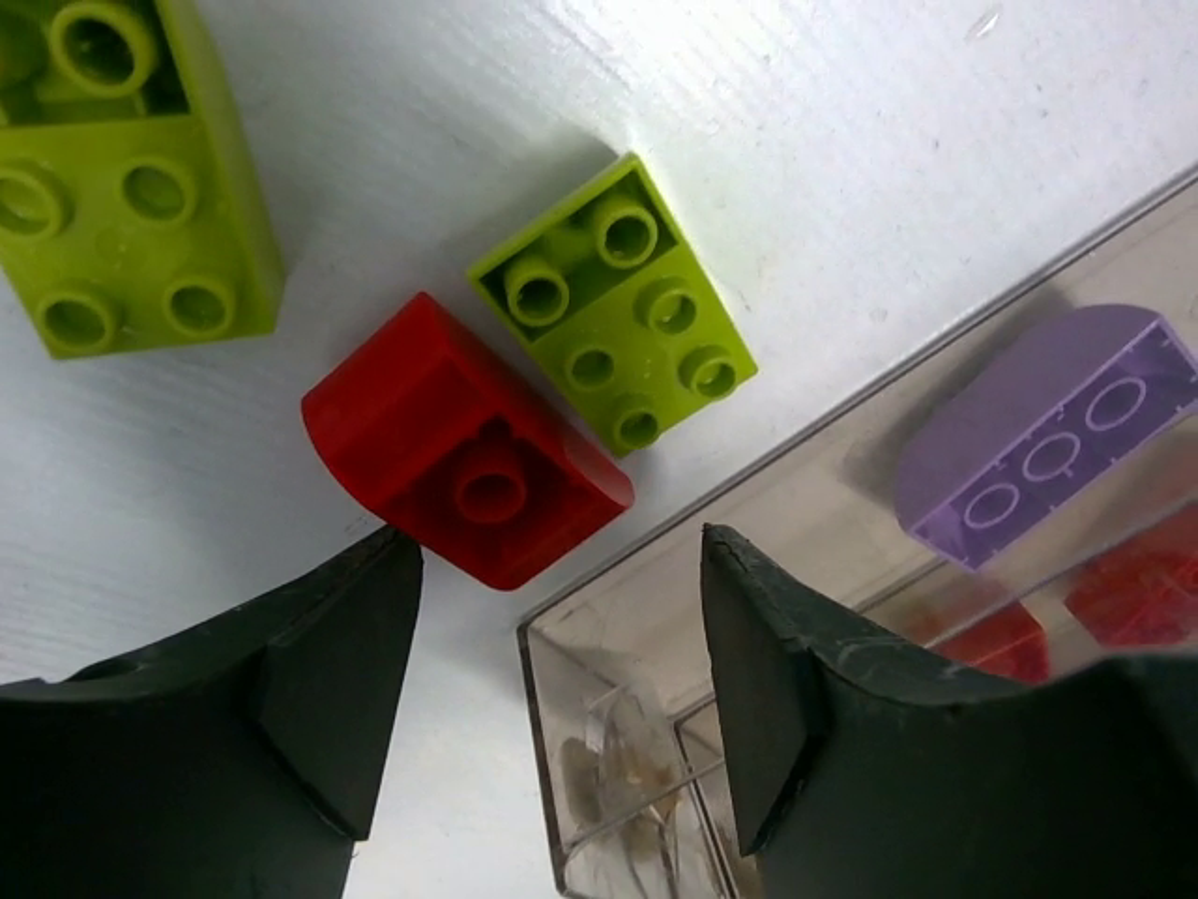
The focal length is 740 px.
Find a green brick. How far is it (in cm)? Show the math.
Pixel: (601, 289)
Opposite edges: (544, 370), (696, 261)
Size in the image = √((696 - 544)² + (370 - 261)²) = 187 px
True size ≈ 3.1 cm
Distance from the camera = focal length · true size / size in the image = 740 · 3.1 / 187 = 12.3 cm
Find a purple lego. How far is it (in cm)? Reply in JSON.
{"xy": [1088, 384], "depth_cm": 15.0}
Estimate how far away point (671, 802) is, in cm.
19.3
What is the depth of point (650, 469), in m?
0.169
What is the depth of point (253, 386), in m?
0.135
